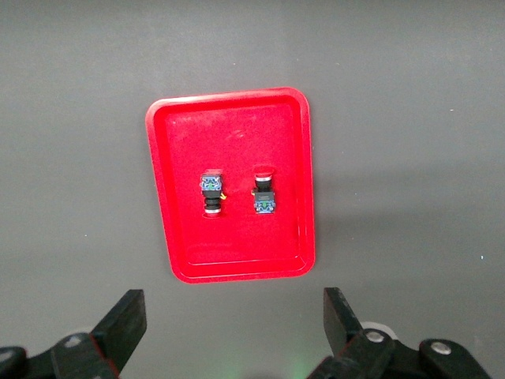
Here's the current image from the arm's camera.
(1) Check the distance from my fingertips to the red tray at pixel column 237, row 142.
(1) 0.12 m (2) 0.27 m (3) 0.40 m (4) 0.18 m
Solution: (3)
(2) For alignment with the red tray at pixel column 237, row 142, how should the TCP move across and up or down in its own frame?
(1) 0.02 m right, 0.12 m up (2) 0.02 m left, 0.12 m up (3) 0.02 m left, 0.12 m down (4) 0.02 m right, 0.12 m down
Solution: (2)
